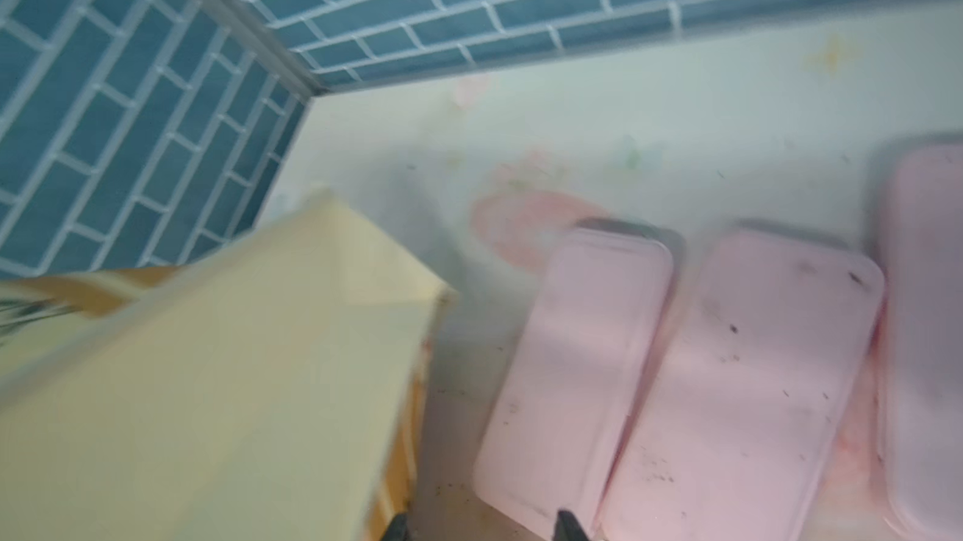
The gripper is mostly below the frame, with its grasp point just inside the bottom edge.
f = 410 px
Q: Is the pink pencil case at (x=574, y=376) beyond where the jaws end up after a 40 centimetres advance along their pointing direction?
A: no
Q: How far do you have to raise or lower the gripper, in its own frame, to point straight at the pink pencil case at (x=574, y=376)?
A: down 8.7 centimetres
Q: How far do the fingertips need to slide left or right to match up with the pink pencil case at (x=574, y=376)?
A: right 6.9 centimetres
